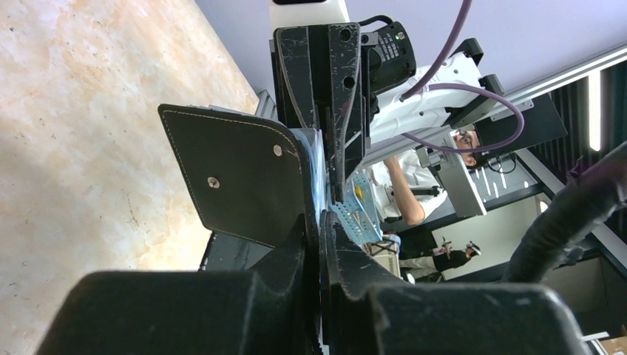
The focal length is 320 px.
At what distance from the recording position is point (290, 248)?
104 millimetres

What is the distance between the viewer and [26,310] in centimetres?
19.8

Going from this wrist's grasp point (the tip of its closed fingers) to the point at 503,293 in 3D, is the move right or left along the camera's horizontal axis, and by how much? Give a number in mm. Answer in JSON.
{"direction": "right", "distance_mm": 20}

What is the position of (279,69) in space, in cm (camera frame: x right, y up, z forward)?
(-2.9, 7.8, 23.0)

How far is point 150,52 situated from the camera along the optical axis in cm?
42.3

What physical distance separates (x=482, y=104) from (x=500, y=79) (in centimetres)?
40.4

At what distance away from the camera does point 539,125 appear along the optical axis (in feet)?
2.95

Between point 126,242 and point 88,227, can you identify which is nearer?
point 88,227

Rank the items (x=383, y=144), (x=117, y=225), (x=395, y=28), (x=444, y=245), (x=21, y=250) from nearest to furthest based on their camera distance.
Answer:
1. (x=21, y=250)
2. (x=117, y=225)
3. (x=395, y=28)
4. (x=383, y=144)
5. (x=444, y=245)

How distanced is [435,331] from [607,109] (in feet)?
12.98

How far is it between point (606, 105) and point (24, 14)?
392.5cm

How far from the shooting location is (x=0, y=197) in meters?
0.21

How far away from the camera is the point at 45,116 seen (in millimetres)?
257

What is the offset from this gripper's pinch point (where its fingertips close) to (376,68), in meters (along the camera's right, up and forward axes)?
(0.054, 0.122, 0.150)

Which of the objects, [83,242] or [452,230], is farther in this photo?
[452,230]

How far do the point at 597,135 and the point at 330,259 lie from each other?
4112 mm

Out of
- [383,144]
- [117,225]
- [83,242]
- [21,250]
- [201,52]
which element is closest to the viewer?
[21,250]

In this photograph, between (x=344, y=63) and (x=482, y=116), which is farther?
(x=482, y=116)

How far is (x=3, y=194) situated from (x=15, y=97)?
0.267ft

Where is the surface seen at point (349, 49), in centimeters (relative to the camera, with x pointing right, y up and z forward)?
(2.1, 8.7, 21.7)

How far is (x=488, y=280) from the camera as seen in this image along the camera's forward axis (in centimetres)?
409.7

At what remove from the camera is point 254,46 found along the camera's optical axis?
2.369 ft

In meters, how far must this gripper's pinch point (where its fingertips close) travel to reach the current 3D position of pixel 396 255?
3.25

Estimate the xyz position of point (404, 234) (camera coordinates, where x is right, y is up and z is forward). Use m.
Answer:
(1.241, -0.821, 4.645)

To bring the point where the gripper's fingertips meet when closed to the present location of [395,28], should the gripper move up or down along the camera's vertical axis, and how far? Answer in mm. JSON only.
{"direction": "up", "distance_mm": 160}

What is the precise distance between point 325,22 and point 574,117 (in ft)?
14.06

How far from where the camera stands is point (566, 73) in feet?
2.46
